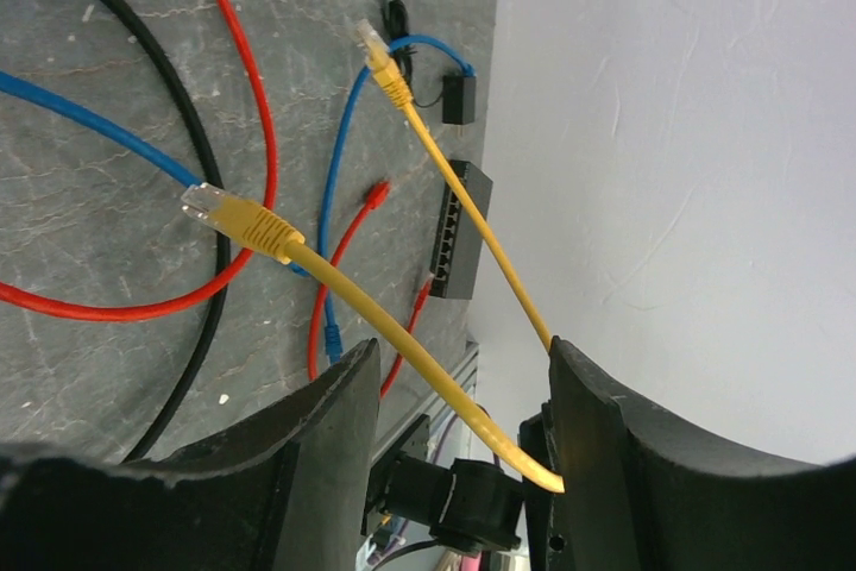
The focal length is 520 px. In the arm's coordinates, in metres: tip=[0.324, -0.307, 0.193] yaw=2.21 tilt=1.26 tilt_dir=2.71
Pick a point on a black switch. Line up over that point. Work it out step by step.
Black switch: pixel (455, 232)
Where the gripper would land: (40, 271)
Offset right in the picture ~ 0.405 m
Offset up in the picture ~ -0.100 m (measured parallel to the ground, though from here the point appears above the landing spot)
Picture right, in the arm's axes = (cos(yaw), sin(yaw)) = (cos(2.21), sin(2.21)) = (-0.597, 0.803)
Picture up, in the arm's axes = (-sin(yaw), cos(yaw)) = (-0.803, -0.597)
Move = offset right * picture right + offset up * picture up = 0.405 * (-0.597, 0.803) + (-0.100) * (-0.803, -0.597) = (-0.161, 0.385) m
Goal = tip + move = (0.324, -0.307) + (-0.161, 0.385) = (0.163, 0.078) m
Length of the move = sqrt((-0.161)**2 + 0.385**2) = 0.417 m
Lined up already (within 0.02 m)? 0.417 >= 0.02, so no
